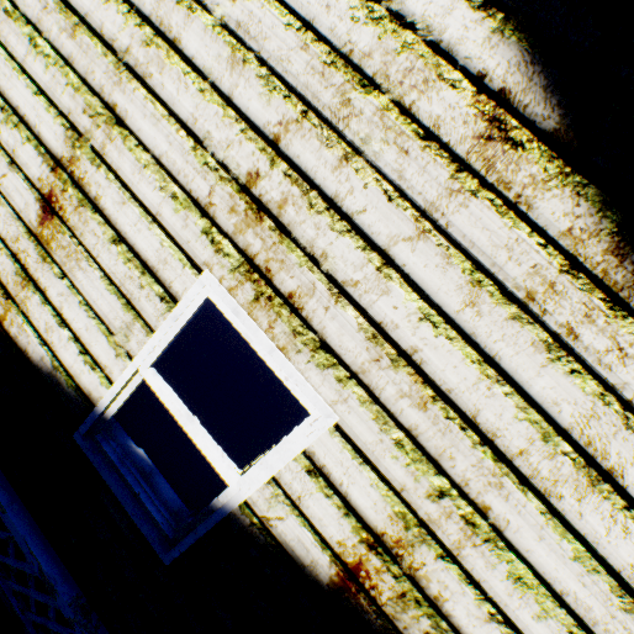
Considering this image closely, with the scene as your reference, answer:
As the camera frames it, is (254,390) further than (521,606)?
Yes

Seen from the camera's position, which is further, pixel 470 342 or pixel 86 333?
pixel 86 333

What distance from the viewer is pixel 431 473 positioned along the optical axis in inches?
74.2

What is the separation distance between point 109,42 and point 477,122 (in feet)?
6.61

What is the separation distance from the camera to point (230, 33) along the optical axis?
1.82 meters

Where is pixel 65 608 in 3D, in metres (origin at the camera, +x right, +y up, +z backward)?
(-1.75, -2.01, -2.80)

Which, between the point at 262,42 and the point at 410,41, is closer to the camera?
the point at 410,41

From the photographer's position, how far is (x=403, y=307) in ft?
5.87

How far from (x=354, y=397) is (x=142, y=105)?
192 centimetres

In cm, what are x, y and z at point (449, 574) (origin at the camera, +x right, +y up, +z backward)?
(61, -118, -194)

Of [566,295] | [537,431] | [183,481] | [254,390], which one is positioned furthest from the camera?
[254,390]

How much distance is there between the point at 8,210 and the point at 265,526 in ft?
8.56

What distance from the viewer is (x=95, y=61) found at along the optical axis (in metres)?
2.10

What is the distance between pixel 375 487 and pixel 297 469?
0.41 m

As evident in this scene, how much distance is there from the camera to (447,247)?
1.69m

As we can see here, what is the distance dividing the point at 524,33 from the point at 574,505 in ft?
6.12

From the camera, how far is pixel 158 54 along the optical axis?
1.97m

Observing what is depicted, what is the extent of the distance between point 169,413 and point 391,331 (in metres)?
3.64

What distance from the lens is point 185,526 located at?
8.21 feet

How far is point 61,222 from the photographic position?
2387 mm

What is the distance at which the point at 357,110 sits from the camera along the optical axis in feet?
5.58

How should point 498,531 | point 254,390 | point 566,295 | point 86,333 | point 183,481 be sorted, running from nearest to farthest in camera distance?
point 566,295 < point 498,531 < point 86,333 < point 183,481 < point 254,390

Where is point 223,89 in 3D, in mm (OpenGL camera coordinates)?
(-468, 1141, -1883)
